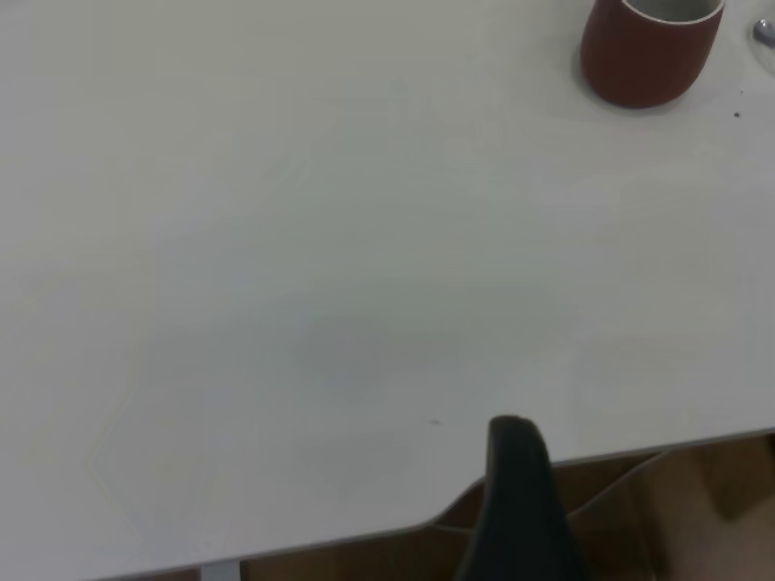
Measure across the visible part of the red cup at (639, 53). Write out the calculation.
Real size: about 9.0 cm
Endpoints: (580, 53), (709, 53)
Size in pixels = 709 - 580 = 129 px
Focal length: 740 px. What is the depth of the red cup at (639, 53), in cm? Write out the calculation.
Depth = focal length * real size / size in pixels = 740 * 9.0 / 129 = 51.6 cm
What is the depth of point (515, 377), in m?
0.478
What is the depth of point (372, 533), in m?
0.437
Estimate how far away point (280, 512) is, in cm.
43.9
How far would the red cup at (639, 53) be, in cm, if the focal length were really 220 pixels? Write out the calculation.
Depth = focal length * real size / size in pixels = 220 * 9.0 / 129 = 15.3 cm
